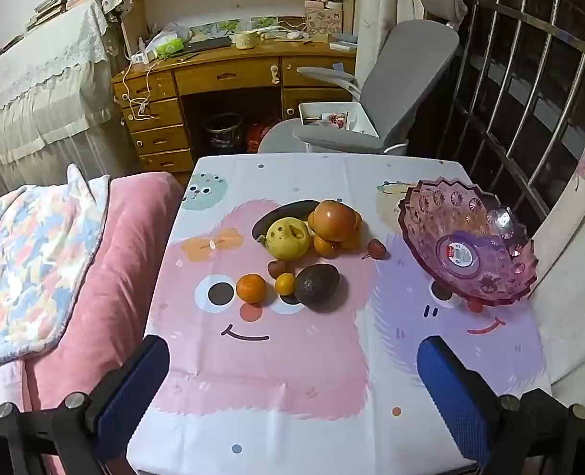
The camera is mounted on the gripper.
What's the z-distance of the spot at <252, 184> from the camera in cm?
Answer:
roughly 61 cm
What's the z-distance of the small round orange mandarin at <251, 288> from the camera in cm?
Answer:
roughly 41 cm
What's the z-distance of the pink bed at <101, 265> from the camera in cm?
Answer:
roughly 64 cm
What's the z-distance of the spot at <492, 257> from the camera in cm?
Answer:
roughly 46 cm
What's the z-distance of the bench at <292, 433> from the camera in cm?
Answer:
roughly 31 cm
